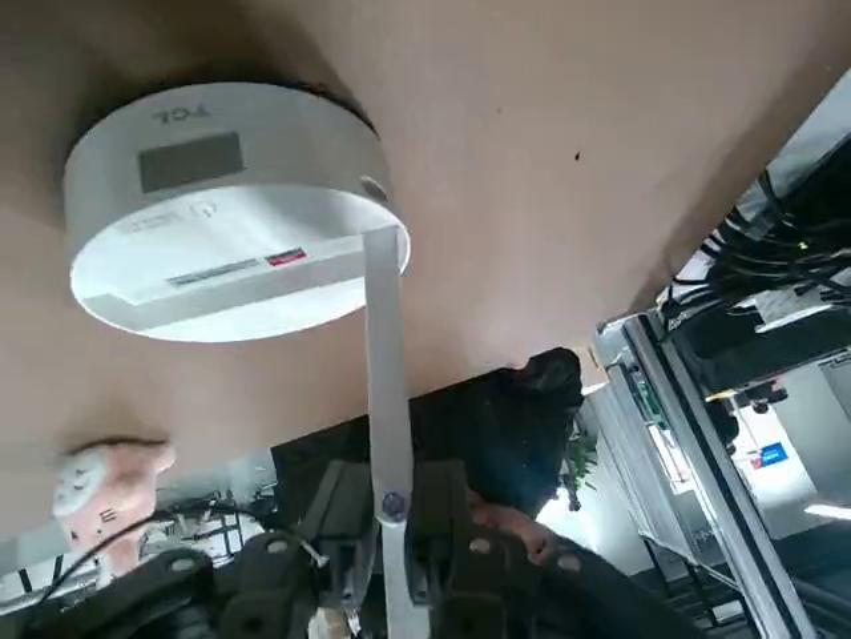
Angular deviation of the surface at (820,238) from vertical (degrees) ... 49 degrees
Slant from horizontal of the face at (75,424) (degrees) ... 0 degrees
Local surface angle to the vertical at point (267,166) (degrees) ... 6 degrees
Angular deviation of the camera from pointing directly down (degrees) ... 71 degrees
